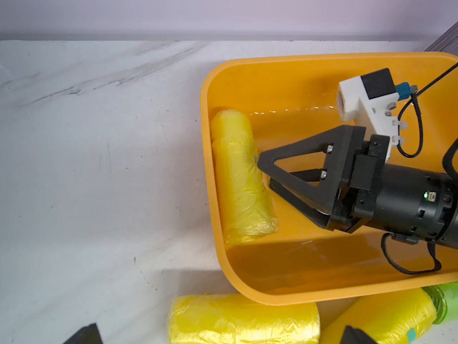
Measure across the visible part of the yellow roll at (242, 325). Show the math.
Real size ≈ 13.6 cm
Edges: (167, 328), (319, 322)
Size in the image = √((319 − 167)² + (328 − 322)²) = 152 px
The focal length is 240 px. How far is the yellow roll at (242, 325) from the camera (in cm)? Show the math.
Distance = focal length × real size / size in the image = 240 × 13.6 / 152 = 21.5 cm
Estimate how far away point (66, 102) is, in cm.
32.0
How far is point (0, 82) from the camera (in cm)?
32.2
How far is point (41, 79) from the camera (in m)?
0.33
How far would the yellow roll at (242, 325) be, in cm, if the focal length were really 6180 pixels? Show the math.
Distance = focal length × real size / size in the image = 6180 × 13.6 / 152 = 552.9 cm
